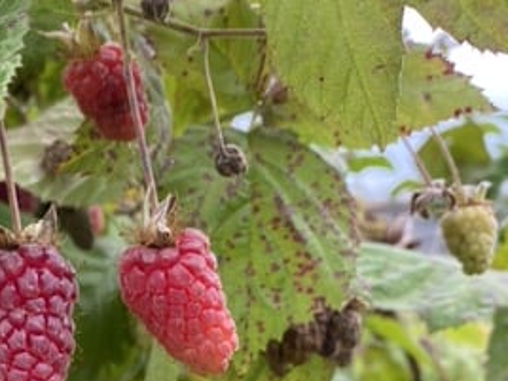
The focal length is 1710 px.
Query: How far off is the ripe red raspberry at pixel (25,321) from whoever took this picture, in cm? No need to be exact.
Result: That's 31 centimeters.
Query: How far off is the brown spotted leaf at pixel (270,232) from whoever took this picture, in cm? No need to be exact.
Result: That's 38 centimeters.
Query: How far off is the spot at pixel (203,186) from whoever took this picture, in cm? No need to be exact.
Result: That's 38 centimeters.
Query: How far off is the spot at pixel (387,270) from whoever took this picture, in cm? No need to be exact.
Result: That's 48 centimeters.
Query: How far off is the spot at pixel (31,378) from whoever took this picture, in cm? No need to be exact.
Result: That's 31 centimeters.
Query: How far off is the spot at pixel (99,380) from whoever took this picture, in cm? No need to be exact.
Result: That's 48 centimeters.
